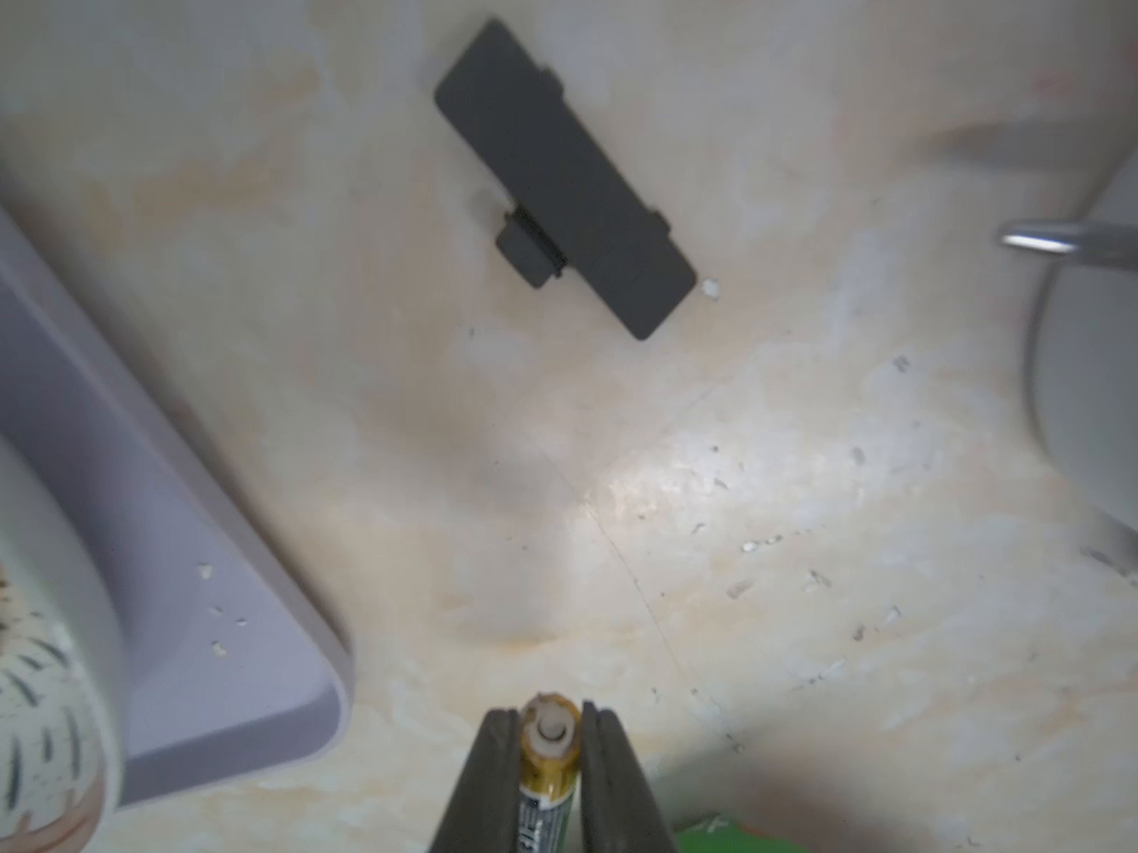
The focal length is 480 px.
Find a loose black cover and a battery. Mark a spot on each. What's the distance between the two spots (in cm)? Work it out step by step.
Loose black cover: pixel (563, 184), depth ≈ 8.5 cm
Battery: pixel (548, 744), depth ≈ 8.8 cm
Difference in the image plane ≈ 9.5 cm
Depth difference = 8.8 − 8.5 = 0.3 cm
Straight-line distance = √(difference in the image plane² + depth difference²) = √(9.5² + 0.3²) = 9.5 cm
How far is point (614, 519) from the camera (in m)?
0.120
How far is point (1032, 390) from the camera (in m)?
0.100
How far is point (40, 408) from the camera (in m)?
0.110
